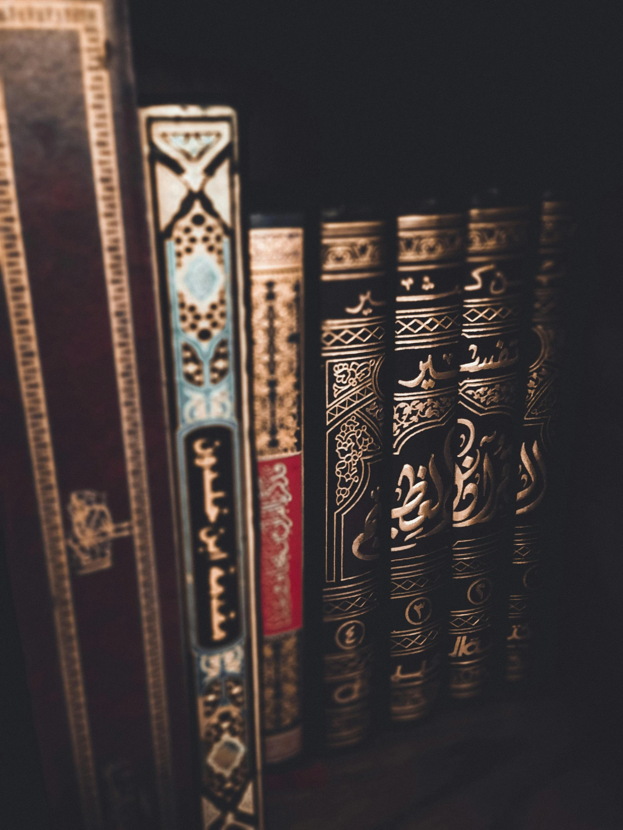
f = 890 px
Input: What is the depth value of the leather book cover seen at (277, 467)? No need to be exact.
Output: Maybe 16 in.
Input: From the image, estimate how long the leather book cover seen at (277, 467) really is. No need to be exact.
Output: Roughly 10 in at its longest.
